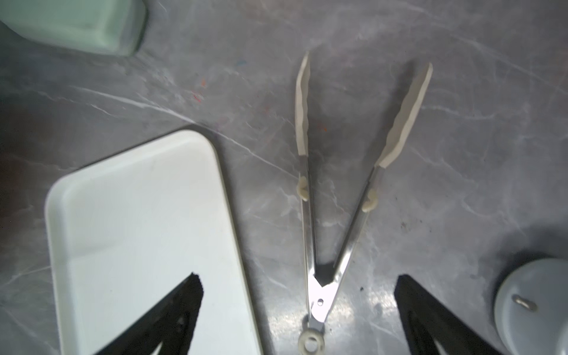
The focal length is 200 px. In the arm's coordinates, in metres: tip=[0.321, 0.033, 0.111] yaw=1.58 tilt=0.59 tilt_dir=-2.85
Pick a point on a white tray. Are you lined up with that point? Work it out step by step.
White tray: pixel (139, 222)
Spot straight below the gripper: (314, 236)
Gap right in the image ≈ -0.199 m
Gap up in the image ≈ 0.010 m
Image right, in the arm's axes = (cos(yaw), sin(yaw)) = (cos(1.58), sin(1.58)) = (-0.009, 1.000)
Image up, in the arm's axes = (-sin(yaw), cos(yaw)) = (-1.000, -0.009)
Move = gap right · image right + gap up · image up = -0.199 · (-0.009, 1.000) + 0.010 · (-1.000, -0.009) = (-0.008, -0.199) m
Goal = tip + move = (0.321, 0.033) + (-0.008, -0.199) = (0.313, -0.166) m
Distance to move = √((-0.008)² + (-0.199)²) = 0.199 m
Lined up (within 0.02 m)? 0.199 ≥ 0.02, so no
